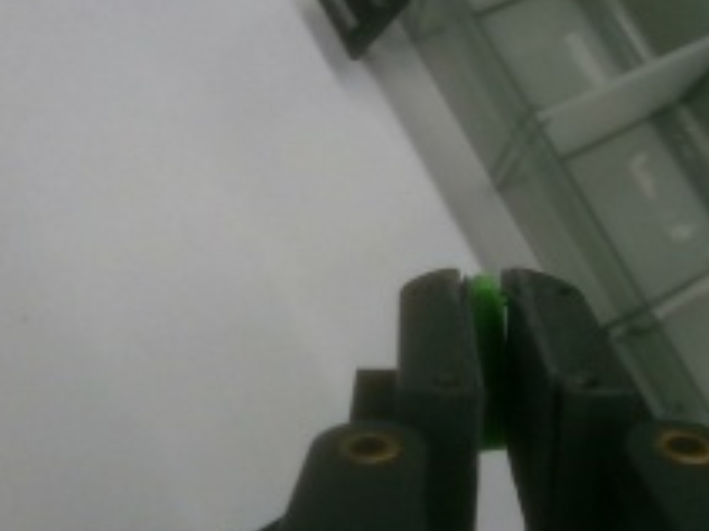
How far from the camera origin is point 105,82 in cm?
19.5

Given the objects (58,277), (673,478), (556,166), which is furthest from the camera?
(58,277)

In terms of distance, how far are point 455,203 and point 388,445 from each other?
129 mm

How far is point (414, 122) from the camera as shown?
196 millimetres

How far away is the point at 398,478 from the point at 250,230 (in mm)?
130

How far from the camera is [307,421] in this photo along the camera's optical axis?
176mm

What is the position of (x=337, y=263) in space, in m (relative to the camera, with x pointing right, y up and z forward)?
(-0.004, 0.000, 0.186)

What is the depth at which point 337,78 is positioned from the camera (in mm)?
199

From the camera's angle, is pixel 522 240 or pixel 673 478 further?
pixel 522 240

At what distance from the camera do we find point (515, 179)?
6.89 inches

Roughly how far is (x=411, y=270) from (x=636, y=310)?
0.060 m

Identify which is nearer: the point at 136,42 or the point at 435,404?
the point at 435,404

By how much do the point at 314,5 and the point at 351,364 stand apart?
100 mm

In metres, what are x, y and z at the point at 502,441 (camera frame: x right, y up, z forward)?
(0.019, -0.022, 0.090)

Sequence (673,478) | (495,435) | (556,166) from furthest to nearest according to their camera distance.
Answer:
(556,166), (495,435), (673,478)

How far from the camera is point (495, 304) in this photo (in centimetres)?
9.1

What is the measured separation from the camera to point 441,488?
73 mm

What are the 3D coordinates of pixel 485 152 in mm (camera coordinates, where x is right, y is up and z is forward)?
(34, 29, 186)

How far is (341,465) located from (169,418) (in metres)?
0.117

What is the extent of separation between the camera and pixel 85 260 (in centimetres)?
18.3

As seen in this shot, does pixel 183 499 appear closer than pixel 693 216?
Yes

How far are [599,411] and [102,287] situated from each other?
14.0 cm

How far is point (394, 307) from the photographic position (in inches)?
7.23
